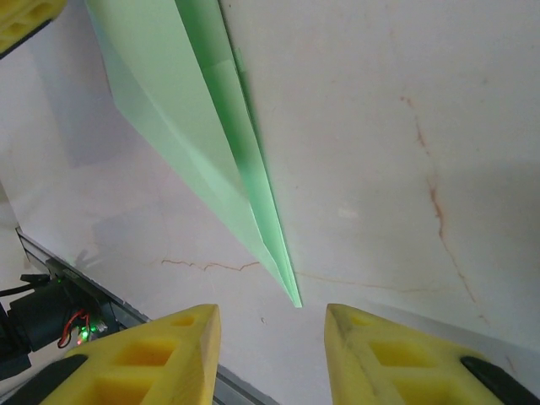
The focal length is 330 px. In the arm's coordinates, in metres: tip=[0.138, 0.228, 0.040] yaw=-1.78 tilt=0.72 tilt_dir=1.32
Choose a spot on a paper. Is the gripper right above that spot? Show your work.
Paper: at (171, 69)
Where the gripper would land: (332, 270)
Offset right in the image ≈ -0.082 m
Offset up in the image ≈ 0.062 m
Image right, in the arm's axes = (cos(yaw), sin(yaw)) = (cos(-1.78), sin(-1.78)) = (-0.208, -0.978)
Image up, in the arm's axes = (-sin(yaw), cos(yaw)) = (0.978, -0.208)
Move = offset right × image right + offset up × image up = -0.082 × (-0.208, -0.978) + 0.062 × (0.978, -0.208) = (0.078, 0.067) m
Target = tip + move = (0.138, 0.228) + (0.078, 0.067) = (0.216, 0.295) m
Distance to move = √(0.078² + 0.067²) = 0.103 m
Lined up (within 0.02 m)? 0.103 ≥ 0.02, so no
